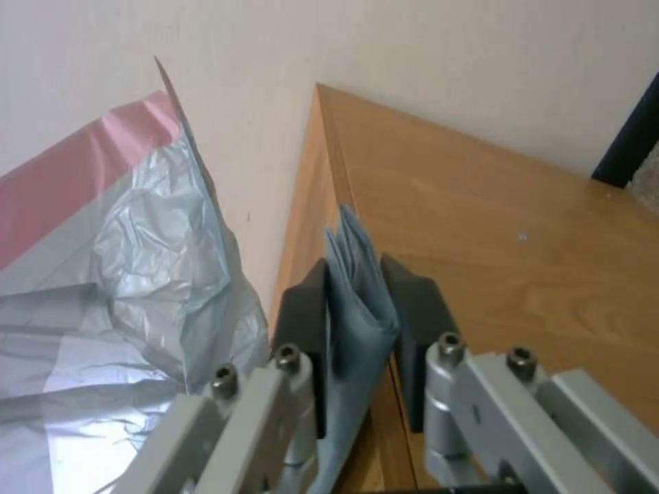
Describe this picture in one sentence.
A robotic gripper holds a piece of grey-blue cloth-like material beside a wooden piece of furniture, with a shiny silver and pink plastic bag on the left and a pale wall behind.
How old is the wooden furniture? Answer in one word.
Unknown
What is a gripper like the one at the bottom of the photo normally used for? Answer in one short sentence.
It is used to grasp and move objects.
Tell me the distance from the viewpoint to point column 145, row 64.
roughly 33.0 cm
